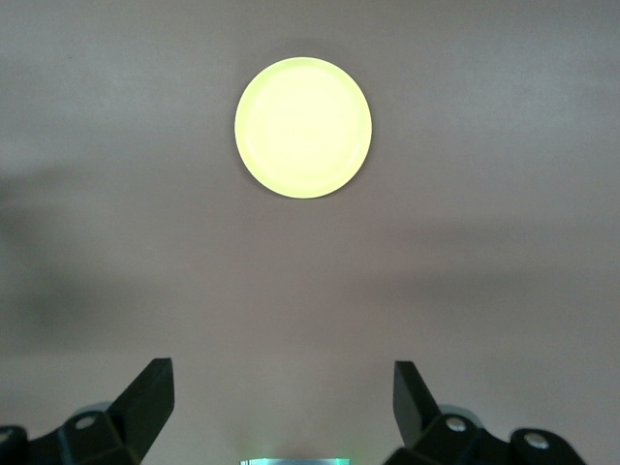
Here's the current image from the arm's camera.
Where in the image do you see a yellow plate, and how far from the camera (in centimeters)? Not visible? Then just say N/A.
(302, 127), 51.4 centimetres
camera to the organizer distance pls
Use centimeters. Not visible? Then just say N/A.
N/A
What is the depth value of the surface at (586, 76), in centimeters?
51.0 centimetres
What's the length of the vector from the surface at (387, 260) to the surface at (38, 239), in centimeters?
51.8 centimetres
